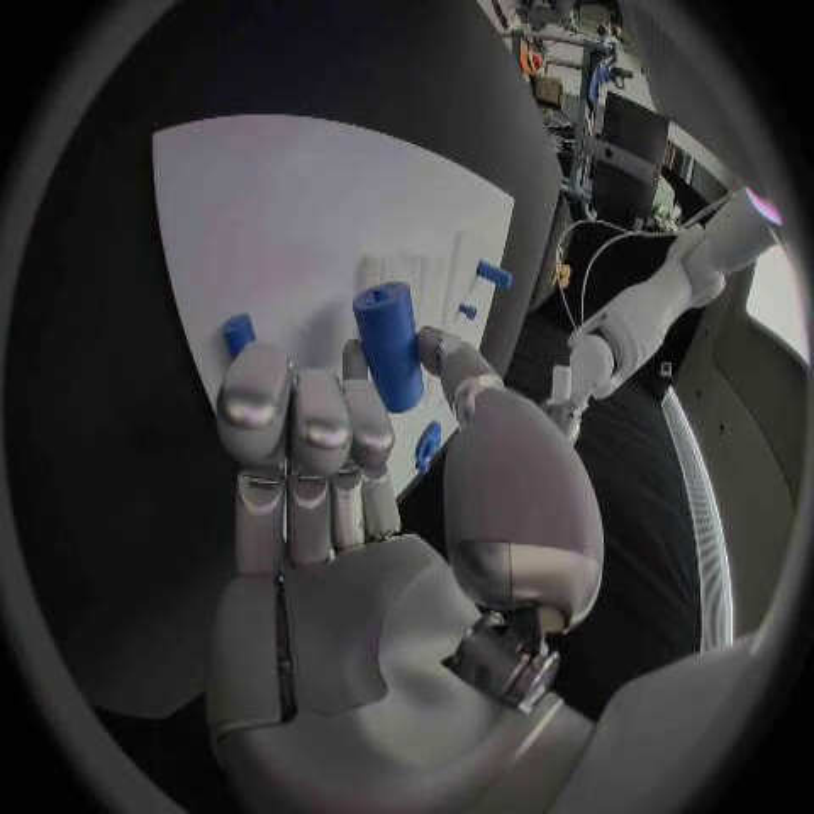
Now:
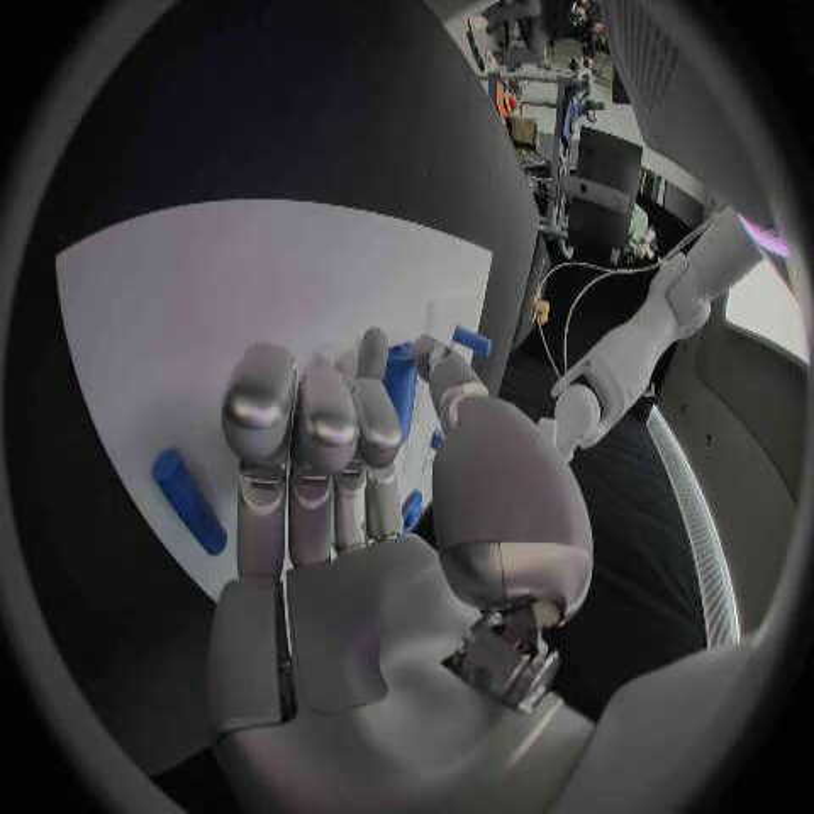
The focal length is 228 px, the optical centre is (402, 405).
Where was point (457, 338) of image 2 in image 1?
[480, 271]
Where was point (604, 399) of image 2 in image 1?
[618, 352]
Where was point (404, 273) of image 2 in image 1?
[435, 202]
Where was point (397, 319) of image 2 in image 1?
[429, 242]
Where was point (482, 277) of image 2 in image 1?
[504, 221]
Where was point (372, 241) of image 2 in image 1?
[410, 169]
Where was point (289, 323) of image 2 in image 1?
[342, 225]
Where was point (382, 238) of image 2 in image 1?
[418, 168]
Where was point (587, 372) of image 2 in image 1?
[603, 326]
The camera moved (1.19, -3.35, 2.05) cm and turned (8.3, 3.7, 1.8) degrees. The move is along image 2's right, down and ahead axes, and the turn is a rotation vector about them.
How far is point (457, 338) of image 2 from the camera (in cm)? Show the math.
Same point in image 1: (480, 271)
Lens distortion: too large to triangulate
Estimated depth ≈ 25.0 cm
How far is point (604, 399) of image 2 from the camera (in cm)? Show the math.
Same point in image 1: (618, 352)
Lens distortion: too large to triangulate
Estimated depth ≈ 29.6 cm
